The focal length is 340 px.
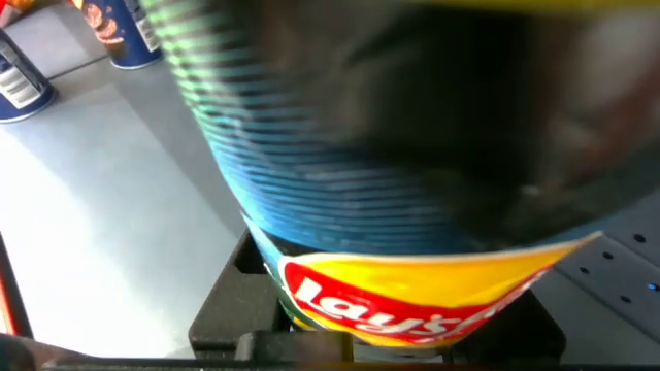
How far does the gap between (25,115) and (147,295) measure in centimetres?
25.7

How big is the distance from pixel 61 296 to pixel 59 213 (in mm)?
74

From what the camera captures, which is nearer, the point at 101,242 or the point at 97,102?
the point at 101,242

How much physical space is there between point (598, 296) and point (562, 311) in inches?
0.96

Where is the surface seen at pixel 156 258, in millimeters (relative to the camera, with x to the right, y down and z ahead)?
(-124, 52, 240)

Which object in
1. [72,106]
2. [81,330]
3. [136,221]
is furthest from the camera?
[72,106]

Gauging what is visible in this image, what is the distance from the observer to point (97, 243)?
0.812ft

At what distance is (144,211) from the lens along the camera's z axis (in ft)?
0.866

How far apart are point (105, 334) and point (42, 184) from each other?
15.7cm

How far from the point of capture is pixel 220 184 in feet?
0.921

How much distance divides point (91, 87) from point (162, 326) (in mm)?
292

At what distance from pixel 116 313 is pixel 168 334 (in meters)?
0.040

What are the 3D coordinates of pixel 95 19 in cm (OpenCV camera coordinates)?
(-23.9, -17.1, 34.1)

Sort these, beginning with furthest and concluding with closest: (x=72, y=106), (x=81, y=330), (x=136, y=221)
(x=72, y=106) → (x=136, y=221) → (x=81, y=330)

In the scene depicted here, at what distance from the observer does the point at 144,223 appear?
0.258 metres

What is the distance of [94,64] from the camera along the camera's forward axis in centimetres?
39.0

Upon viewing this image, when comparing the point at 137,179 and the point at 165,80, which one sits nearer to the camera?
the point at 137,179

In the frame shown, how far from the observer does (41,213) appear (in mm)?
265

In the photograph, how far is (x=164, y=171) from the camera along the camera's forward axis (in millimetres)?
289

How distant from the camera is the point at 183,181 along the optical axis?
283mm

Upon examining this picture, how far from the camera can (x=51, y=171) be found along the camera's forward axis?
291 millimetres

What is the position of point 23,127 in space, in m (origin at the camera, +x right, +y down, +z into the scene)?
(-0.300, -0.057, 0.326)

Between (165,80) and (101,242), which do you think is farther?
(165,80)
